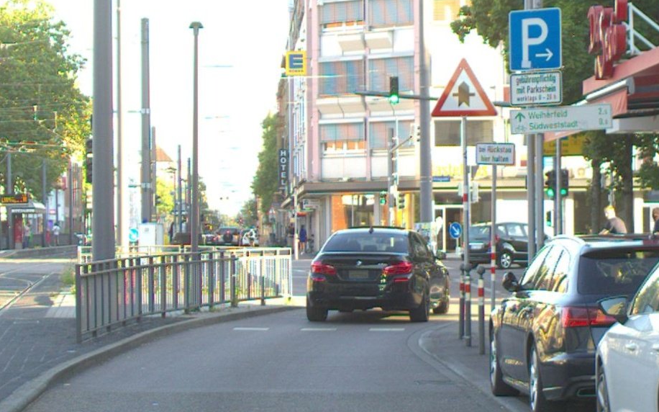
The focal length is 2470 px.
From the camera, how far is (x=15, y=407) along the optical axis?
769 inches

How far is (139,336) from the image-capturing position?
30373 mm

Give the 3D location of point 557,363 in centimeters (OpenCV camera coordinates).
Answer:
(172, 118, 1859)

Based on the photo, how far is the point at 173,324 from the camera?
33.9 m

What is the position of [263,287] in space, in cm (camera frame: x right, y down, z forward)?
(-111, 135, 4117)

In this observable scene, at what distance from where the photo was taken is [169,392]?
22228 mm

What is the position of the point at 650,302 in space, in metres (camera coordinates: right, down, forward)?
(1.98, 0.59, 15.25)

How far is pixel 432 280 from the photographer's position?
3741cm

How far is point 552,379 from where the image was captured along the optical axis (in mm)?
19034

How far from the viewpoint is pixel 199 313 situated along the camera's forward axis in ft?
121

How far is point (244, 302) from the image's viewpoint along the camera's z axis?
4024cm

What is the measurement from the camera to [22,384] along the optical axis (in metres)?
22.1
